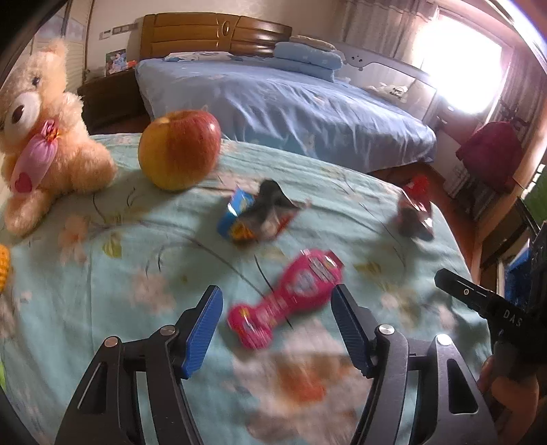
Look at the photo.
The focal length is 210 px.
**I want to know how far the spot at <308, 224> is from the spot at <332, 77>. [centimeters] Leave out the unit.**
163.5

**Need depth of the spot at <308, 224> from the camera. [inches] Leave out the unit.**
8.3

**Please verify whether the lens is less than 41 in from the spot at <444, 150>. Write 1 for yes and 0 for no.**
0

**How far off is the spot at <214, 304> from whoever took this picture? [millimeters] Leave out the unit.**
101

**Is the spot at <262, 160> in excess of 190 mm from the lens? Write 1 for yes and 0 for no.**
1

